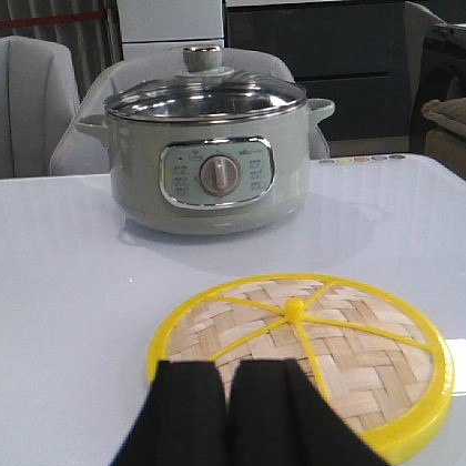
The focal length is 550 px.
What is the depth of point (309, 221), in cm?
66.1
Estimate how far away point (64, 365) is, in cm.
42.3
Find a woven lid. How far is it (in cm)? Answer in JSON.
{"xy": [337, 344], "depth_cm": 37.3}
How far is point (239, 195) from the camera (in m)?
0.571
